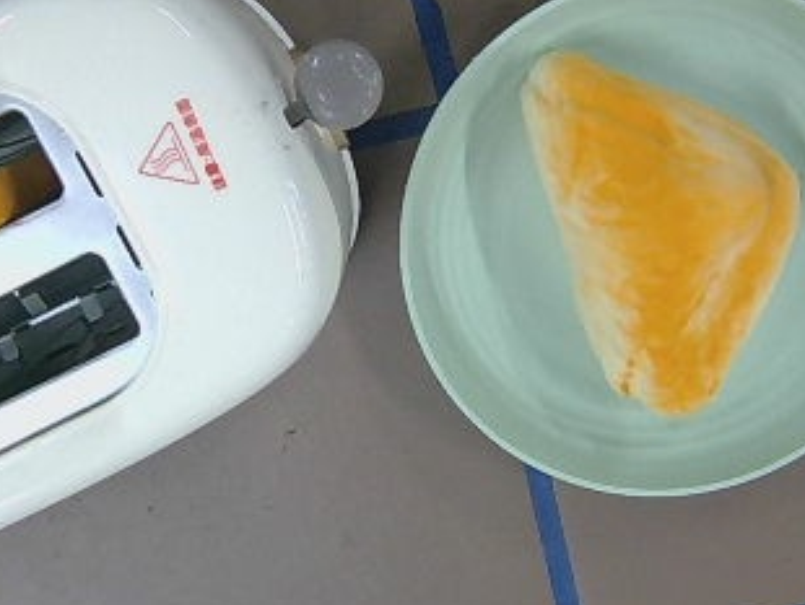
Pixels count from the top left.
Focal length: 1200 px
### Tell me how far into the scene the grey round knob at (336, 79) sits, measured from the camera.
About 0.327 m

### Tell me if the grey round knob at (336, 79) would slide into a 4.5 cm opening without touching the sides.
Yes

